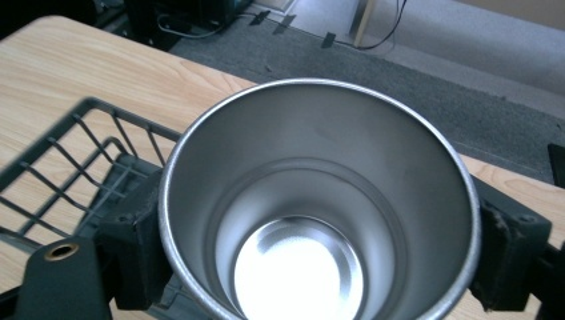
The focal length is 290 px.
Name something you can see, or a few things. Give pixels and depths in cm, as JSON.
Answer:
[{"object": "shiny steel cup", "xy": [320, 200], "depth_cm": 11.0}]

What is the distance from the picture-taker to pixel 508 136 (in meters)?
1.20

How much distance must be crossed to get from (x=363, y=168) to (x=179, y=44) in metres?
1.45

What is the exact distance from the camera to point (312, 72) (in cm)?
131.0

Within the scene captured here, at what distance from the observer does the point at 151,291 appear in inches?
2.69

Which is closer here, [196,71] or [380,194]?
[380,194]

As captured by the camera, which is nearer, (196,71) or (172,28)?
(196,71)

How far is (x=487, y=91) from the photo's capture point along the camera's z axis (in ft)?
4.37

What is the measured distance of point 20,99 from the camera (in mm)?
311

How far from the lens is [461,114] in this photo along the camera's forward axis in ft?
4.09

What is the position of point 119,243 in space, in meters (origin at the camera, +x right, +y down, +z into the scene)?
(-0.035, 0.018, 0.063)

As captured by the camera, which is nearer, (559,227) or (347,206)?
(347,206)

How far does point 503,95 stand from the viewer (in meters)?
1.32

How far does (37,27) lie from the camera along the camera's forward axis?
1.233 ft

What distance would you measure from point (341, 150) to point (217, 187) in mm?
41

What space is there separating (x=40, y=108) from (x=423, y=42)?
1.55 metres

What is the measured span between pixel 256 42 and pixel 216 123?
143.4 centimetres

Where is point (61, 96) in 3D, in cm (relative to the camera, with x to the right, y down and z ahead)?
(-24.3, -7.0, 31.8)
